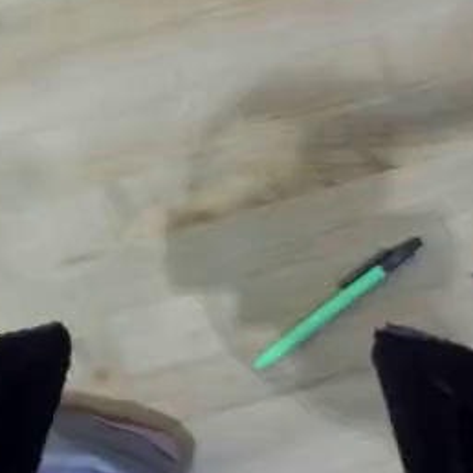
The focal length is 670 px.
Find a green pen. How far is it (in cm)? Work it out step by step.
Location: (373, 274)
Opposite edges: (253, 363), (418, 238)
Span in the image = √((418 - 253)² + (363 - 238)²) = 207 px
True span ≈ 14.6 cm
Depth = focal length · true span / span in the image = 670 · 14.6 / 207 = 47.3 cm
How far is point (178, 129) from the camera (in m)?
0.471
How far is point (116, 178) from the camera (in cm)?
47.7
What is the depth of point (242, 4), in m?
0.458
